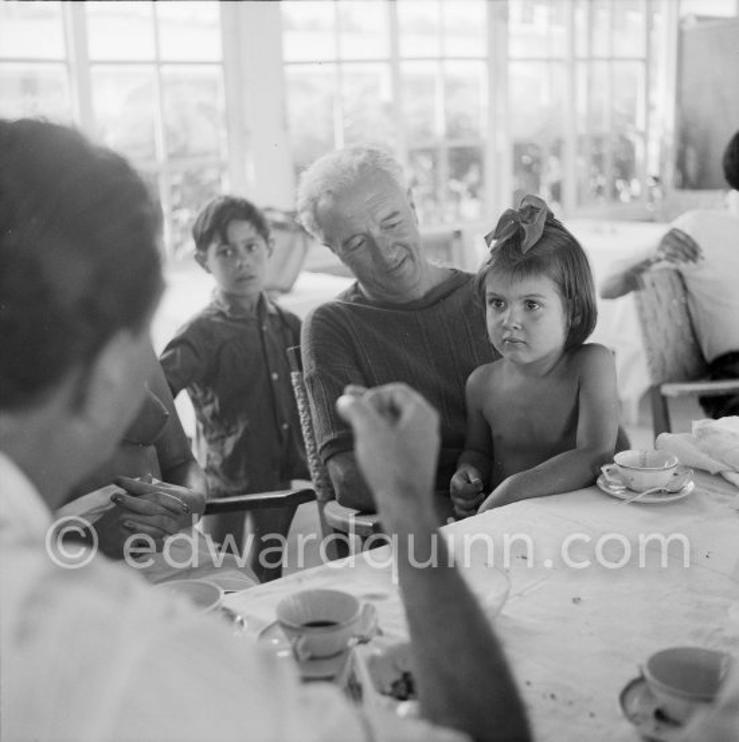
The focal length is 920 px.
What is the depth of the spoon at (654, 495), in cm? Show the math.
Opposite edges: (622, 500), (694, 488)
Real span across the line of sight ≈ 12.9 cm
Span in the image = sqrt((694 - 622)^2 + (500 - 488)^2) = 73 px
Distance = focal length * real span / span in the image = 920 * 12.9 / 73 = 162.6 cm
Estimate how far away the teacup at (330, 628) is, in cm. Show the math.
Opposite edges: (275, 614), (373, 614)
Real span across the line of sight ≈ 11.6 cm
Span in the image = 373 - 275 = 98 px
Distance = focal length * real span / span in the image = 920 * 11.6 / 98 = 108.9 cm
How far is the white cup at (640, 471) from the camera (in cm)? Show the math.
Opposite edges: (601, 471), (688, 471)
Real span across the line of sight ≈ 15.6 cm
Span in the image = 688 - 601 = 87 px
Distance = focal length * real span / span in the image = 920 * 15.6 / 87 = 165.0 cm
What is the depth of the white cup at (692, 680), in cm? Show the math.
Opposite edges: (641, 668), (730, 668)
Real span across the line of sight ≈ 8.9 cm
Span in the image = 730 - 641 = 89 px
Distance = focal length * real span / span in the image = 920 * 8.9 / 89 = 92.0 cm
